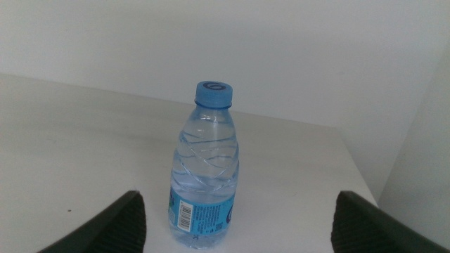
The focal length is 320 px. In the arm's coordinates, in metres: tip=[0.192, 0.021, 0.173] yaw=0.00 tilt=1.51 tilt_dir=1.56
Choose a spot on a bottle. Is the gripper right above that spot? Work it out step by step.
Bottle: at (205, 169)
Spot straight below the gripper: below the image
Gap right in the image ~ -0.014 m
Gap up in the image ~ 0.141 m
Image right, in the arm's axes = (cos(yaw), sin(yaw)) = (cos(0.00), sin(0.00)) = (1.000, 0.000)
Image up, in the arm's axes = (-sin(yaw), cos(yaw)) = (0.000, 1.000)
Move = gap right * image right + gap up * image up = -0.014 * (1.000, 0.000) + 0.141 * (0.000, 1.000) = (-0.014, 0.141) m
Target = tip + move = (0.192, 0.021) + (-0.014, 0.141) = (0.178, 0.162) m
Distance to move = sqrt((-0.014)**2 + 0.141**2) = 0.142 m
Lined up (within 0.02 m)? 0.142 >= 0.02, so no
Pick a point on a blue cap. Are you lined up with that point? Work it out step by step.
Blue cap: at (214, 91)
Spot straight below the gripper: below the image
Gap right in the image ~ -0.015 m
Gap up in the image ~ 0.160 m
Image right, in the arm's axes = (cos(yaw), sin(yaw)) = (cos(0.00), sin(0.00)) = (1.000, 0.000)
Image up, in the arm's axes = (-sin(yaw), cos(yaw)) = (0.000, 1.000)
Move = gap right * image right + gap up * image up = -0.015 * (1.000, 0.000) + 0.160 * (0.000, 1.000) = (-0.015, 0.160) m
Target = tip + move = (0.192, 0.021) + (-0.015, 0.160) = (0.177, 0.181) m
Distance to move = sqrt((-0.015)**2 + 0.160**2) = 0.161 m
Lined up (within 0.02 m)? 0.161 >= 0.02, so no
